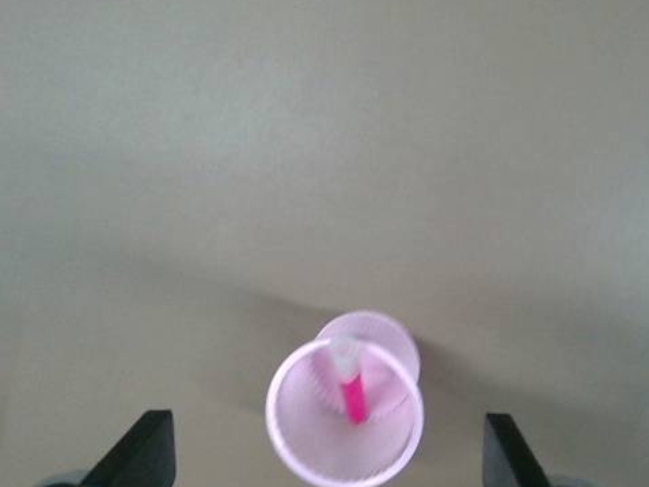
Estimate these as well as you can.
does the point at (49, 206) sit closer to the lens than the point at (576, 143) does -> no
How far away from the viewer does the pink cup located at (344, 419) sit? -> 15.0 inches
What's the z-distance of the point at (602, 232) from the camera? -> 14.0 inches
